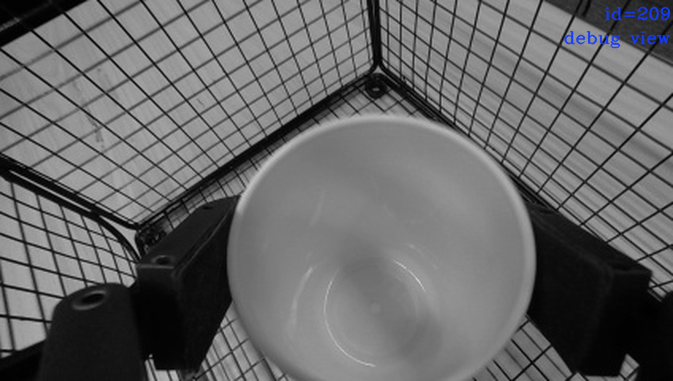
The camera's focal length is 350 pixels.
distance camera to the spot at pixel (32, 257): 23 centimetres.
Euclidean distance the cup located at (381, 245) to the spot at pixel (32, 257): 25 centimetres.
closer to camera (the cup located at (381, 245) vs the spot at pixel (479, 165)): The spot at pixel (479, 165).
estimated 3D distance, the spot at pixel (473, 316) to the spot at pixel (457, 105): 17 centimetres.
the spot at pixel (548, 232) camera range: 8 centimetres.
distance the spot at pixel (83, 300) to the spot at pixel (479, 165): 9 centimetres.
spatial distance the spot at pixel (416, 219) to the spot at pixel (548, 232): 4 centimetres.
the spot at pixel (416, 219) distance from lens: 11 centimetres.
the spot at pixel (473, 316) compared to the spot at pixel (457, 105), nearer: The spot at pixel (473, 316).
